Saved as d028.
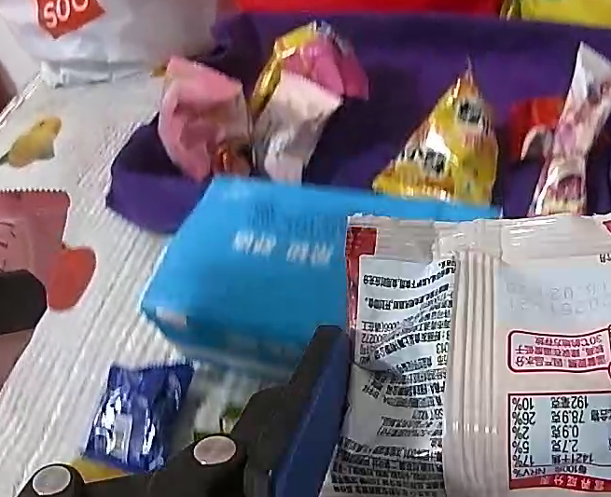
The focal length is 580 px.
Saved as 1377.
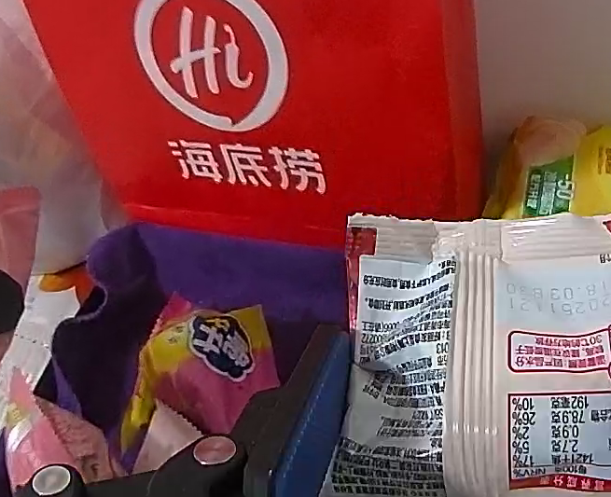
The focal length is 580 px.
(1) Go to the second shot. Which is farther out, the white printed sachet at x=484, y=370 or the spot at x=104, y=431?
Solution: the spot at x=104, y=431
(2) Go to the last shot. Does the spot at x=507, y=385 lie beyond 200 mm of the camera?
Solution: no
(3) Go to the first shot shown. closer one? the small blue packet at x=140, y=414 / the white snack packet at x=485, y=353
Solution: the white snack packet
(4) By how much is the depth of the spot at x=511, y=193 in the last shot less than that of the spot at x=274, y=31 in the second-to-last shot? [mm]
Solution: 171 mm
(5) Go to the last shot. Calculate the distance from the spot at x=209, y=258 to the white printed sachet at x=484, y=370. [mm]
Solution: 266 mm
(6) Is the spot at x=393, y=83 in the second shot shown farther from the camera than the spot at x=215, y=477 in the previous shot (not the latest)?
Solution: yes
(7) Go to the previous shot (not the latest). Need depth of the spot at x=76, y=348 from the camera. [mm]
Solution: 330 mm
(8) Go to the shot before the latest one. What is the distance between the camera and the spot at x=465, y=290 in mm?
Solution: 112 mm
